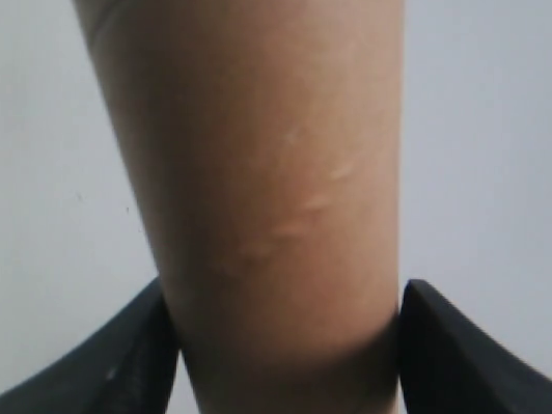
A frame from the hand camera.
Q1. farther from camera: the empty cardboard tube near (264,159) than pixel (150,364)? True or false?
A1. false

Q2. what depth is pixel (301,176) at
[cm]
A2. about 7.8 cm

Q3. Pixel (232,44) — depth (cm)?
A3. about 6.6 cm

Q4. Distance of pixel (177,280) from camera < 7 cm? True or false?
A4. false

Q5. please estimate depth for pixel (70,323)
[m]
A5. about 0.722 m

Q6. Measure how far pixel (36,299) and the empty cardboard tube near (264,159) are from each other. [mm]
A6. about 733 mm

